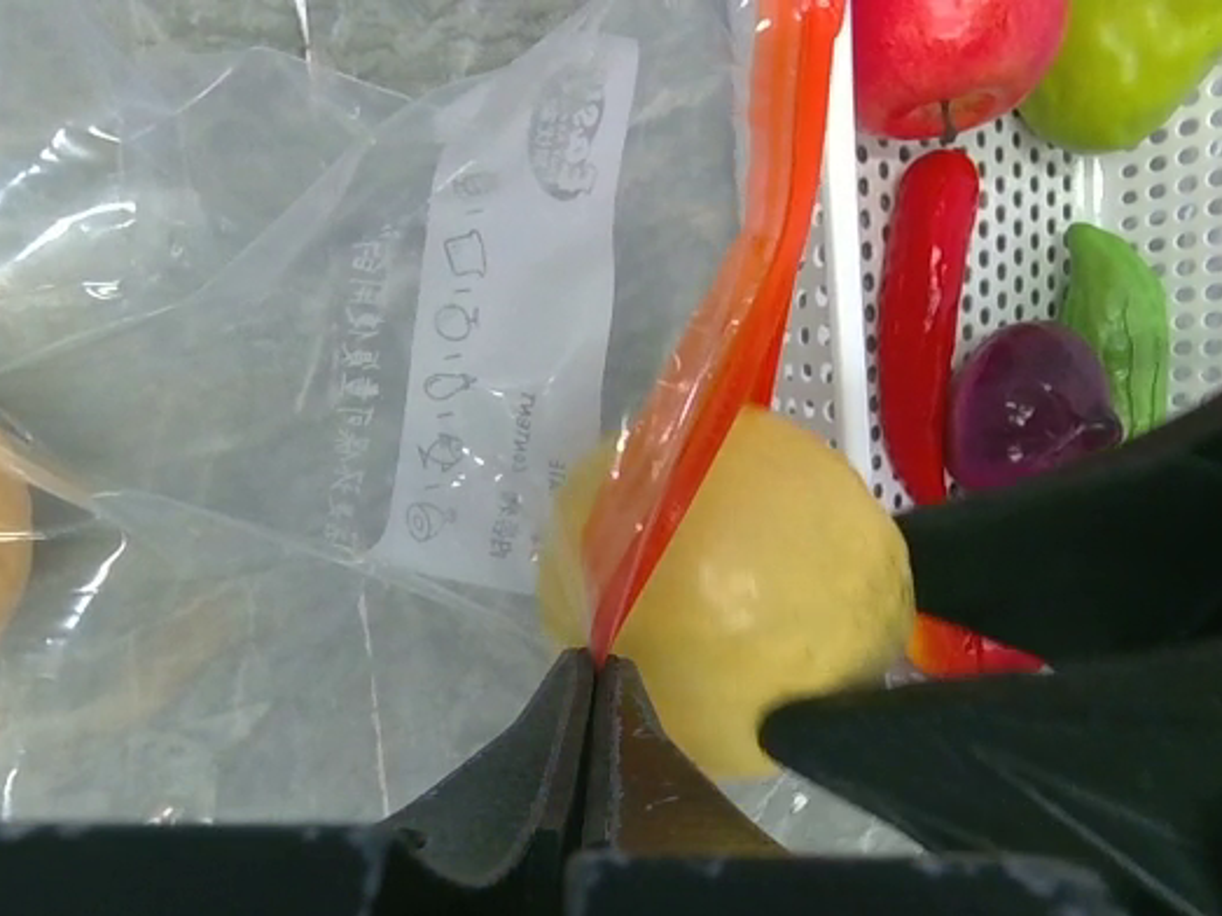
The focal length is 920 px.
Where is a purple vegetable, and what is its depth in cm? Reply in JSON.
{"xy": [1029, 403], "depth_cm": 34.1}
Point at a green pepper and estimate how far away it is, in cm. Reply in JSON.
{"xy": [1118, 297], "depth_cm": 37.9}
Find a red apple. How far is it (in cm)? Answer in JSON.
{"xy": [940, 64], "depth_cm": 28.9}
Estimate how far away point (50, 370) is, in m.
0.24
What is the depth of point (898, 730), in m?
0.15
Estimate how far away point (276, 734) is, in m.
0.29
